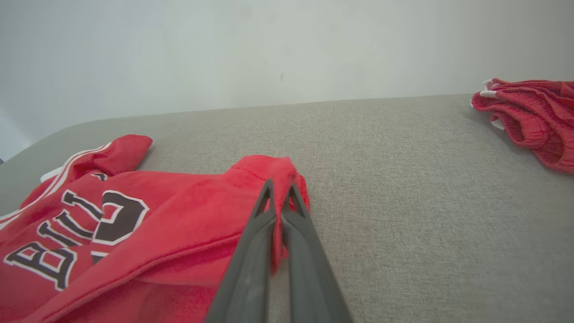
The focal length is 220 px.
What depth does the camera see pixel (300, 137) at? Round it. Approximately 27 cm.
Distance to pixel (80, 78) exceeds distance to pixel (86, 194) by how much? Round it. Around 44 cm deeper.
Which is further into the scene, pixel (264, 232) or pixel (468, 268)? That would be pixel (468, 268).
